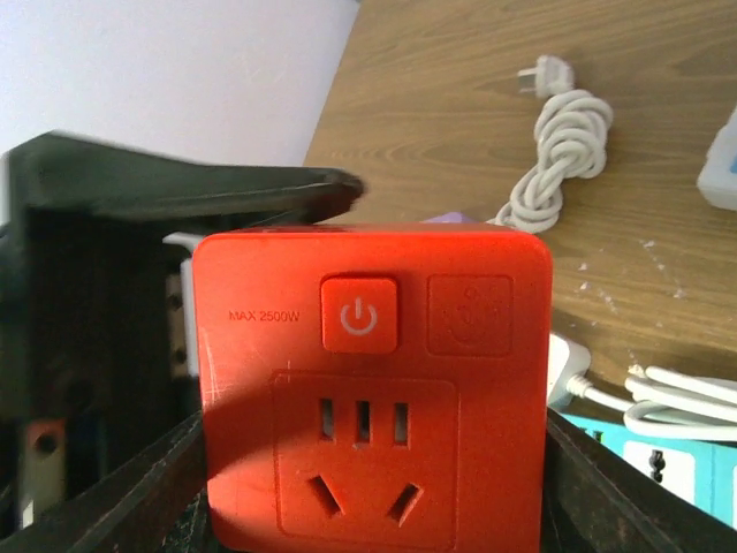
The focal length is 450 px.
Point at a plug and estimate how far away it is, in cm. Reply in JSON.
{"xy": [548, 80], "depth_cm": 36.9}
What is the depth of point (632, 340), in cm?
29.3
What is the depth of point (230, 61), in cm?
69.2
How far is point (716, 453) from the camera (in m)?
0.222
